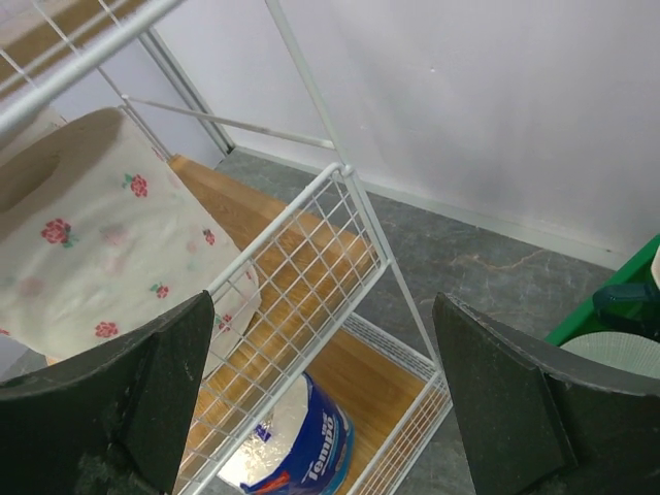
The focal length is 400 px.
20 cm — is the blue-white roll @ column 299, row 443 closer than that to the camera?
No
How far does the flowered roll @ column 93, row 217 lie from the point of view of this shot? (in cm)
15.4 cm
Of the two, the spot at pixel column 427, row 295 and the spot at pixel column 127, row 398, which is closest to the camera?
The spot at pixel column 127, row 398
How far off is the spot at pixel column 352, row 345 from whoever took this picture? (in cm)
46.9 cm
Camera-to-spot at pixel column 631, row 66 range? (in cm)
30.2 cm
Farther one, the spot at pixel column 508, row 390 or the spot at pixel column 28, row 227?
The spot at pixel column 28, row 227
